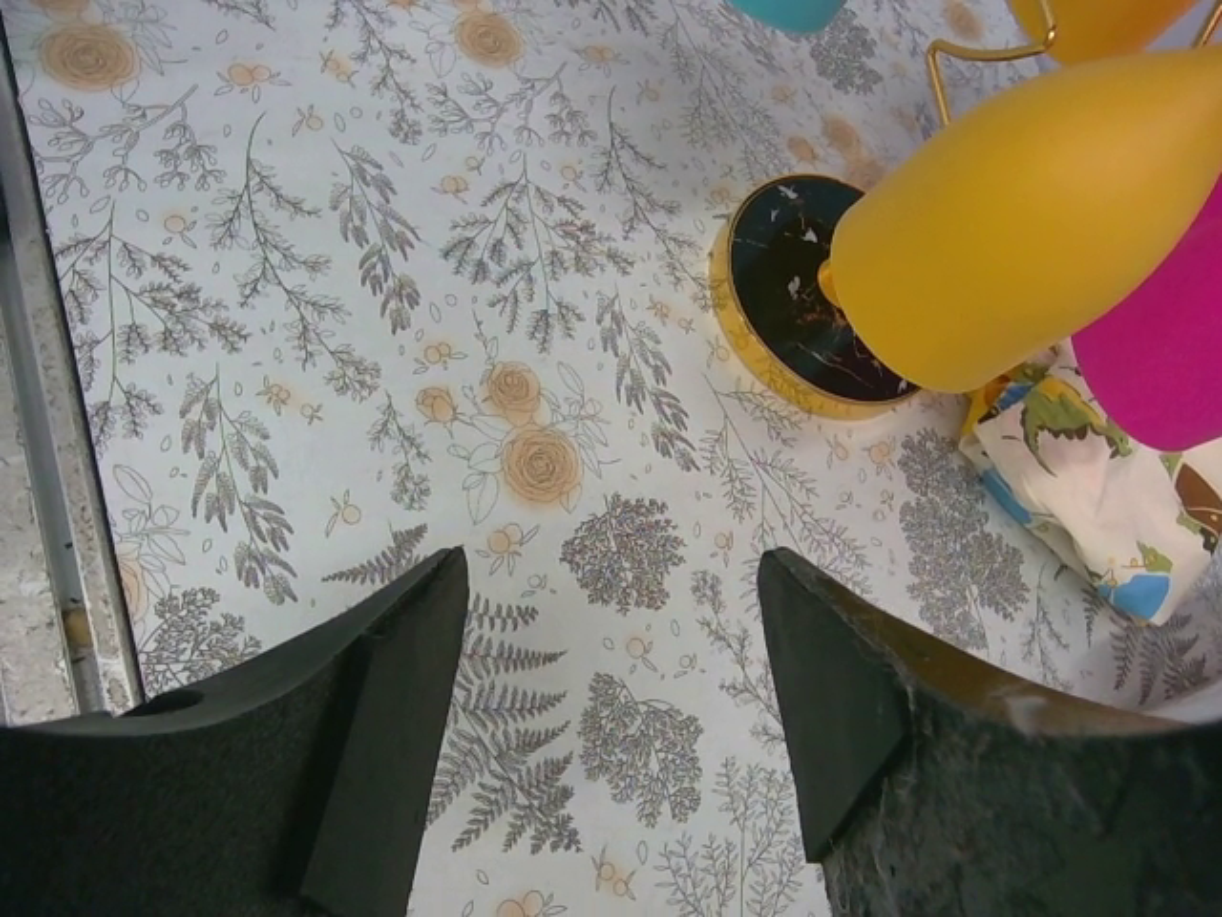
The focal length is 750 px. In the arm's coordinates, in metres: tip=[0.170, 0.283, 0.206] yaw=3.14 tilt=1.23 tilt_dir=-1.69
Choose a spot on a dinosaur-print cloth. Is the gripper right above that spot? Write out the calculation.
Dinosaur-print cloth: pixel (1127, 511)
Where the gripper would land: (478, 653)
Offset right in the image ≈ 0.356 m
Offset up in the image ≈ 0.086 m
Image right, in the arm's axes = (cos(yaw), sin(yaw)) = (cos(3.14), sin(3.14)) = (-1.000, 0.002)
Image up, in the arm's axes = (-sin(yaw), cos(yaw)) = (-0.002, -1.000)
Move = offset right * image right + offset up * image up = 0.356 * (-1.000, 0.002) + 0.086 * (-0.002, -1.000) = (-0.356, -0.085) m
New position = tip + move = (0.170, 0.283) + (-0.356, -0.085) = (-0.186, 0.198) m
Length of the move = sqrt((-0.356)^2 + (-0.085)^2) = 0.366 m
Lined up (within 0.02 m)? 0.366 >= 0.02, so no
